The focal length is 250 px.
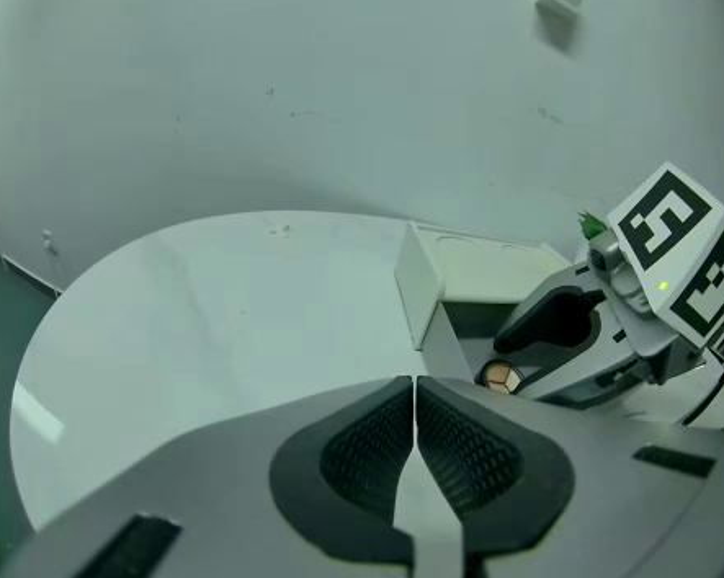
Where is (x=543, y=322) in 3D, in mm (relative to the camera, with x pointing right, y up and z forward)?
(159, -35, 184)

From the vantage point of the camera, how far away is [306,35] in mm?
325

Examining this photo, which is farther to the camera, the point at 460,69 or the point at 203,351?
the point at 460,69

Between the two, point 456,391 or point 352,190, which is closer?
point 456,391

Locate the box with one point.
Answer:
(453, 317)

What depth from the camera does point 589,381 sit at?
4.44 inches

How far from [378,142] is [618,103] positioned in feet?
1.933

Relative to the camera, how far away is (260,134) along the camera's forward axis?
0.452 metres

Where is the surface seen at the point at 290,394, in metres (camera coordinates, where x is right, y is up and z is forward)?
(-0.059, -0.085, 0.196)

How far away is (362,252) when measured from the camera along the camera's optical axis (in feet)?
1.263

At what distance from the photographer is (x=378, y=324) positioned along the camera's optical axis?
0.272 metres

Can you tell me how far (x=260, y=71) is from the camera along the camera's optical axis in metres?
0.373

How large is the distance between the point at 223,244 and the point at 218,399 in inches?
9.14

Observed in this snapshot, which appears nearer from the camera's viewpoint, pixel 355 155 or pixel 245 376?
pixel 245 376

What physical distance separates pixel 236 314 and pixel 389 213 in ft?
1.261

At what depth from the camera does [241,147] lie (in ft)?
1.550

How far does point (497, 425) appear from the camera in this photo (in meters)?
0.065

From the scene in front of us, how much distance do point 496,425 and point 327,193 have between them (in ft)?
1.728
